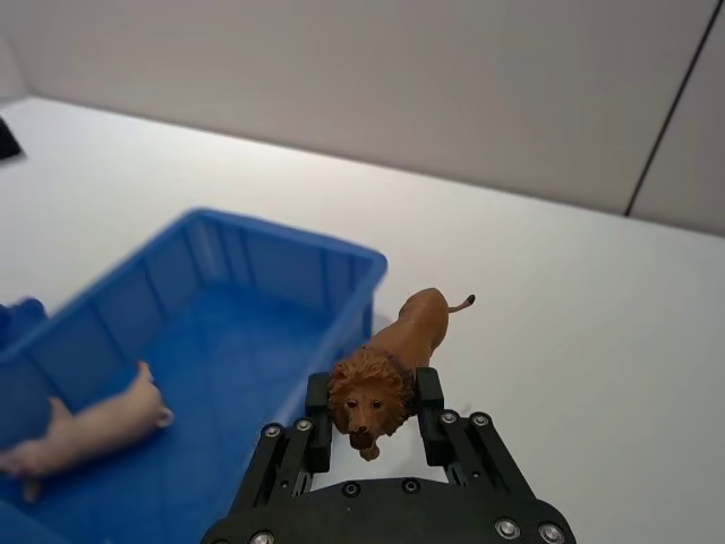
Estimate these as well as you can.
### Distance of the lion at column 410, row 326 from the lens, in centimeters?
It's 18 centimeters away.

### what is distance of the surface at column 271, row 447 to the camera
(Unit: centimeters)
Close to 14 centimeters.

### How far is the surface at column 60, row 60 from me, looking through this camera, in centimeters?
Roughly 72 centimeters.

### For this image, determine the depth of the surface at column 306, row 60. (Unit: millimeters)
Looks like 545 millimeters.

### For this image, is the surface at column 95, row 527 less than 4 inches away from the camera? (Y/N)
N.

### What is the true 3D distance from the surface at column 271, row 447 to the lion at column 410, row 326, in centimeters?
Around 7 centimeters.

